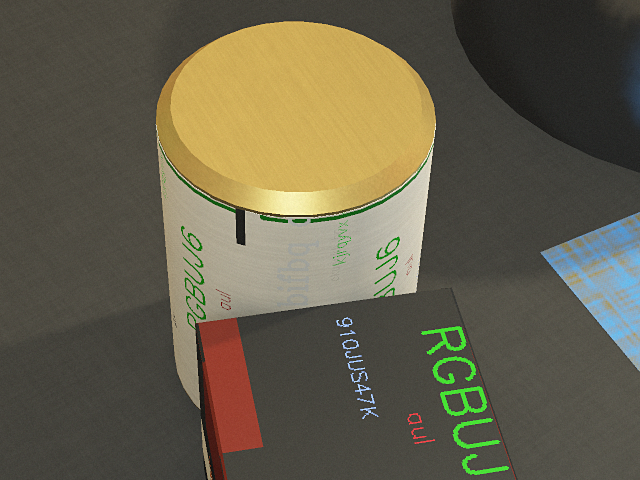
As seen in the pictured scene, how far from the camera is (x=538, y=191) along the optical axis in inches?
20.03

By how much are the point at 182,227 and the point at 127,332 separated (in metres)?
0.093

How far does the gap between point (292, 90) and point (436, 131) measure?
159mm

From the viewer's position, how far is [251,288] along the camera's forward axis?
1.235 feet

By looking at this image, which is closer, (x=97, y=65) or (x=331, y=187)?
(x=331, y=187)

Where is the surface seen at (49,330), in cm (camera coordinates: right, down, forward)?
(-8.7, 2.9, 46.1)

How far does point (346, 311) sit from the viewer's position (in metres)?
0.378

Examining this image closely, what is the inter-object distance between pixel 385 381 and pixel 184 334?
3.08 inches

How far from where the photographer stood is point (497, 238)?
0.493 m

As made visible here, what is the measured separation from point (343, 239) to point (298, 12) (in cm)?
22.9

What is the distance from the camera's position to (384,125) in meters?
0.370

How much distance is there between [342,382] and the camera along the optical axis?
1.189ft

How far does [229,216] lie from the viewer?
359 millimetres

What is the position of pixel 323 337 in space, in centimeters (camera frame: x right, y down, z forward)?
(0.1, 2.5, 37.2)

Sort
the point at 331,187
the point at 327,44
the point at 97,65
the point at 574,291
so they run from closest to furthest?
the point at 331,187 → the point at 327,44 → the point at 574,291 → the point at 97,65

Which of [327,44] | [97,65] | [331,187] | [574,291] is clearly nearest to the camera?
[331,187]

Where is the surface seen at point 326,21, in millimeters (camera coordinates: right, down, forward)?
(3, -87, 569)

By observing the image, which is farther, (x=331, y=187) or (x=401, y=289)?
(x=401, y=289)

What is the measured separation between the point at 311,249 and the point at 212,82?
0.177 ft

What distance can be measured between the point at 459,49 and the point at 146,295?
0.558 ft

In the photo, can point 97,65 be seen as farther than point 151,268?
Yes

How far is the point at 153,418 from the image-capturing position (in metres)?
0.439

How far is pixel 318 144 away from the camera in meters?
0.364
